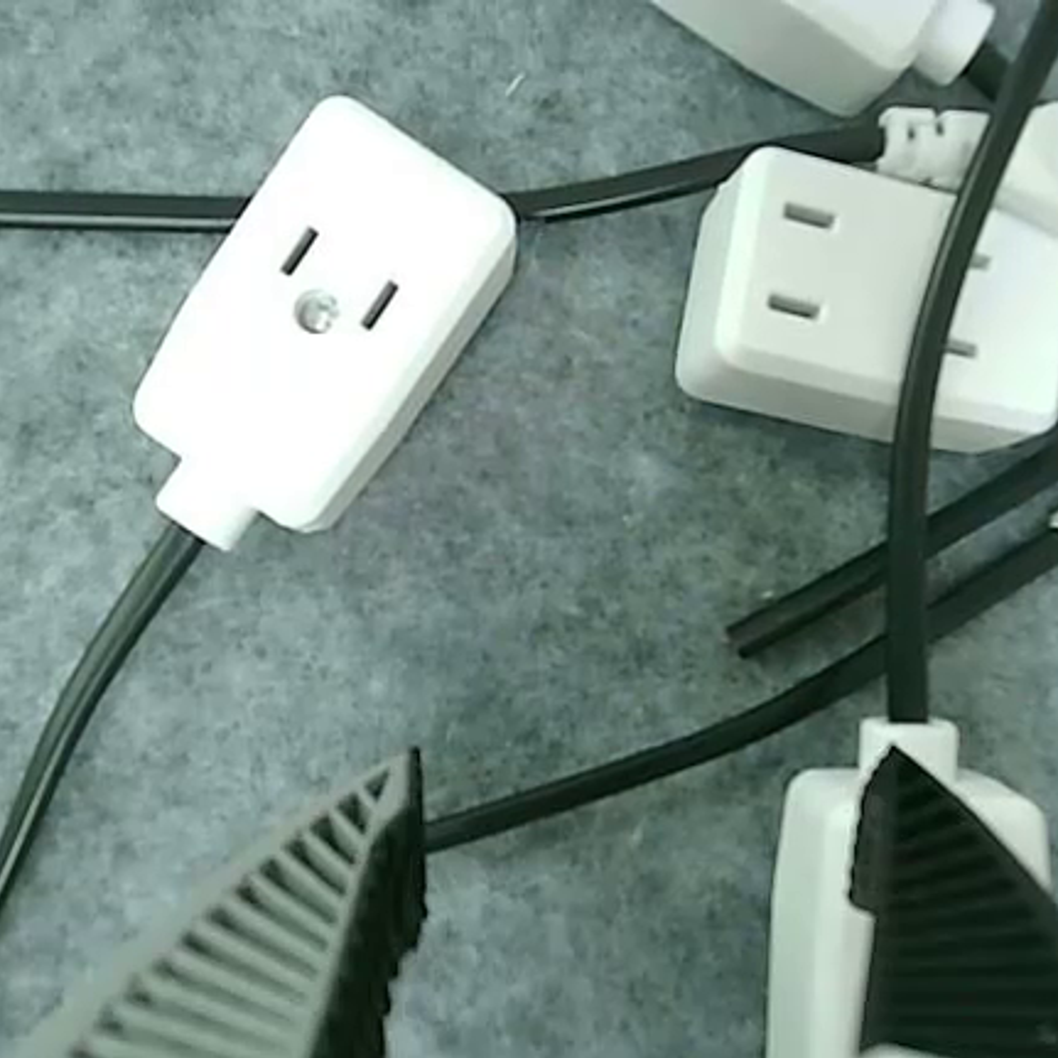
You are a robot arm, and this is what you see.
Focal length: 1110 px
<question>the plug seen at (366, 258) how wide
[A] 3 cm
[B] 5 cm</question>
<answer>A</answer>
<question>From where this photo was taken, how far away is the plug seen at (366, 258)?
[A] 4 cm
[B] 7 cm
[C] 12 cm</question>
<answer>C</answer>
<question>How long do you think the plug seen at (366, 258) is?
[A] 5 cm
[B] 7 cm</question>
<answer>A</answer>
